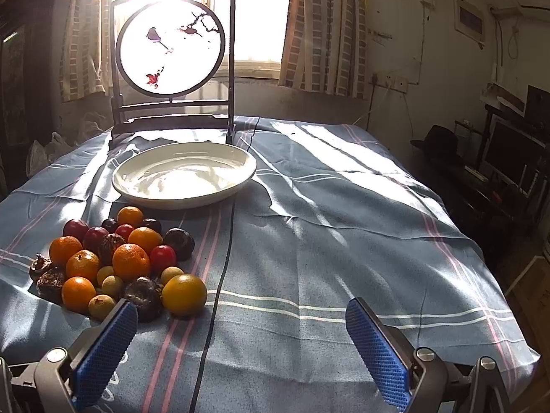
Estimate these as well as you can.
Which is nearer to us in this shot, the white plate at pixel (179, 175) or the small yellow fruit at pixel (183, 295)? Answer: small yellow fruit
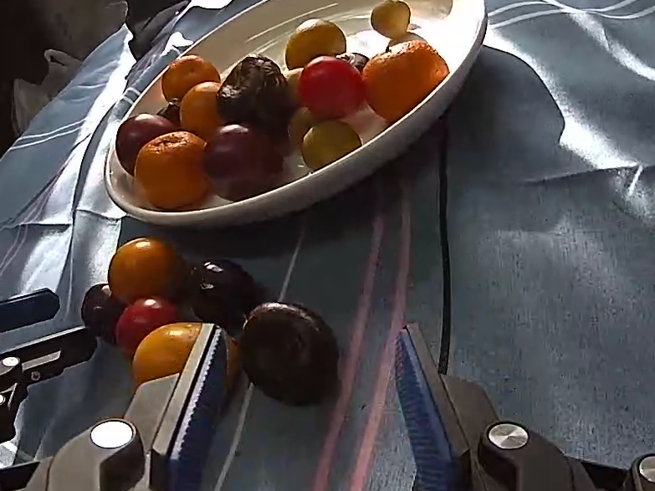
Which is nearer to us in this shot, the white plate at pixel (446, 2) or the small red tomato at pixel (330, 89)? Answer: small red tomato
